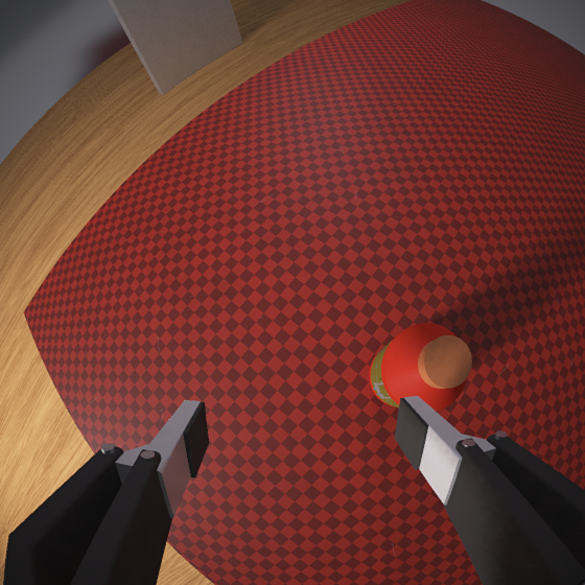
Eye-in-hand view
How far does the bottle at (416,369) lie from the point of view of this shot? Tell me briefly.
From where the picture was taken, the bottle at (416,369) is about 0.165 metres away.

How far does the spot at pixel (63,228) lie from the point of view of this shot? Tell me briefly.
From where the picture was taken, the spot at pixel (63,228) is about 1.510 metres away.

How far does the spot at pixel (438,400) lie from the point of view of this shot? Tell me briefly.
From where the picture was taken, the spot at pixel (438,400) is about 0.167 metres away.

